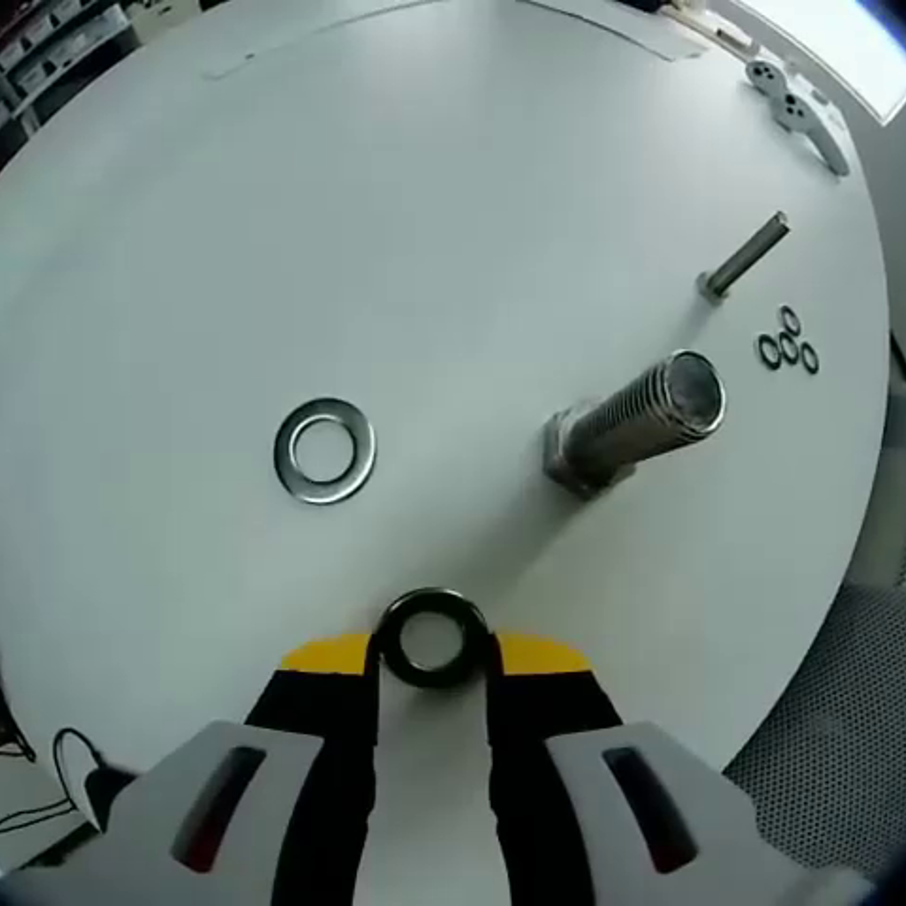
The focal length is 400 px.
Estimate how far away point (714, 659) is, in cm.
11.8
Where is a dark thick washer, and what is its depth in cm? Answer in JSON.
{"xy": [442, 603], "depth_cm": 12.3}
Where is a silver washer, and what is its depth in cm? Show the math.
Pixel: (319, 410)
Endpoints: (324, 399), (324, 504)
Apparent span = 504 - 399 = 105 px
Actual span ≈ 3.6 cm
Distance = focal length * actual span / apparent span = 400 * 3.6 / 105 = 13.7 cm
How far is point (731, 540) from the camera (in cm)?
12.5
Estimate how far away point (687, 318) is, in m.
0.14
